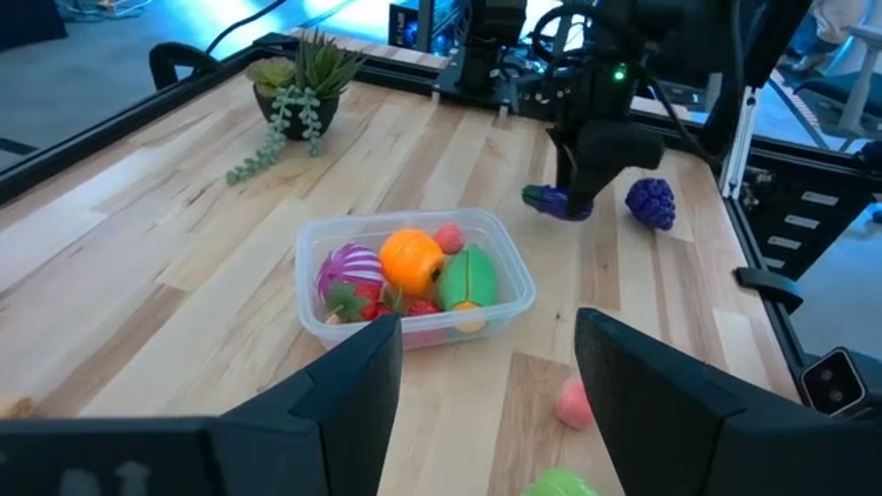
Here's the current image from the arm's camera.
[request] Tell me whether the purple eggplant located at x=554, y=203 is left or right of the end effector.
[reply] Right.
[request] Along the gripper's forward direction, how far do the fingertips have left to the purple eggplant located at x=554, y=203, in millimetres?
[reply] 352 millimeters.
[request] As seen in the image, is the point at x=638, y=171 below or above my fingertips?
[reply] Above.
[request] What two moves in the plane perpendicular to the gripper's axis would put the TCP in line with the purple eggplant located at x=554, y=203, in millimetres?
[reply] 101 millimeters right / 53 millimeters down.
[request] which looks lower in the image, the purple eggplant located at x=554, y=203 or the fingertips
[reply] The fingertips.
